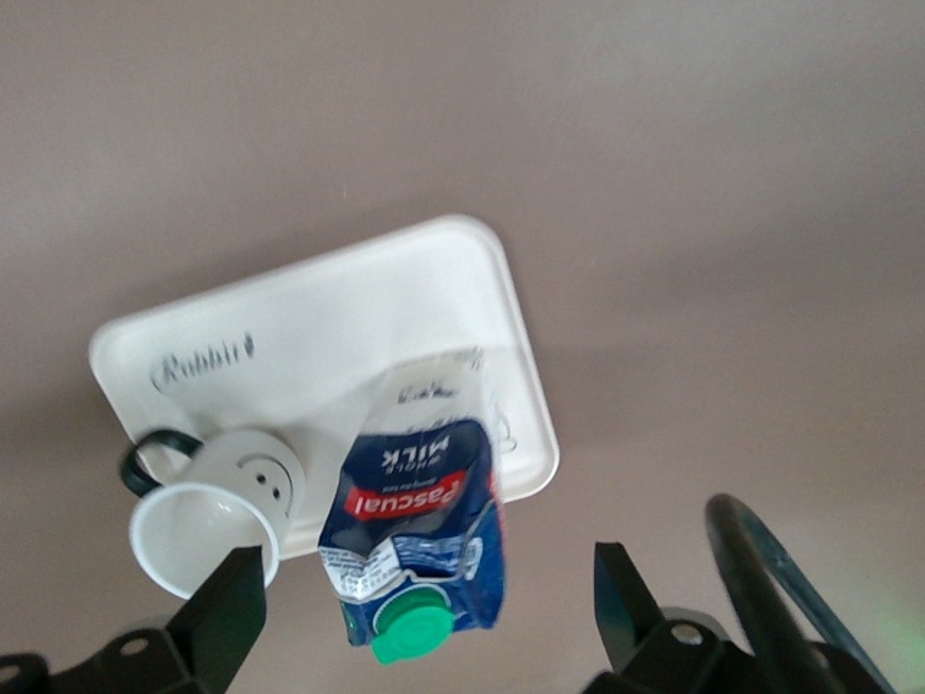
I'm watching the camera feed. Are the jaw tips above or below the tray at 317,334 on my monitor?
Below.
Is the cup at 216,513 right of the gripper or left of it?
Left.
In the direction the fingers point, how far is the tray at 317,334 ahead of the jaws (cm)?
24.0 centimetres.
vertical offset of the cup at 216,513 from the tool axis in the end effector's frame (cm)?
Down: 8.3 centimetres.
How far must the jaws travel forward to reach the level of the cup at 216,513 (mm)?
223 millimetres.
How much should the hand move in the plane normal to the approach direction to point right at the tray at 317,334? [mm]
Left: 92 millimetres / up: 43 millimetres.
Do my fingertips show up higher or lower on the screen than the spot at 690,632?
Higher.
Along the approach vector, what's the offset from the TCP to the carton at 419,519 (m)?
0.051 metres.
